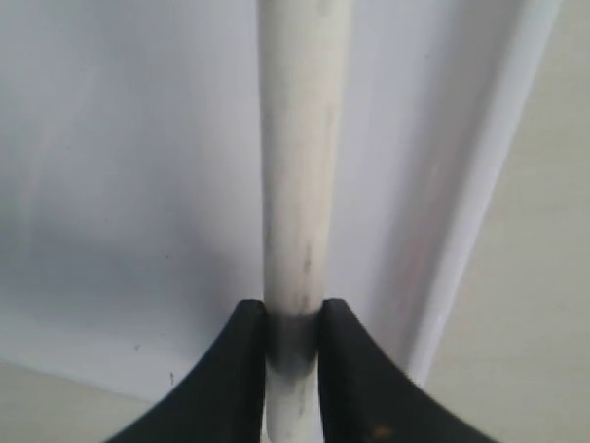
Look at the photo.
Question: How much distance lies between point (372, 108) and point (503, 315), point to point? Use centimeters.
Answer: 7.3 centimeters

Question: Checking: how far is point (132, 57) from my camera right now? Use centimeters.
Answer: 12.3 centimeters

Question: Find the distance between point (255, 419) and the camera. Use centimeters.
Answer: 9.5 centimeters

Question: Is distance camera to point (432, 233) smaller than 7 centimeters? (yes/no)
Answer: no

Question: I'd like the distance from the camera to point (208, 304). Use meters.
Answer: 0.165 meters

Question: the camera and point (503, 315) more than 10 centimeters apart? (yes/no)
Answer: yes

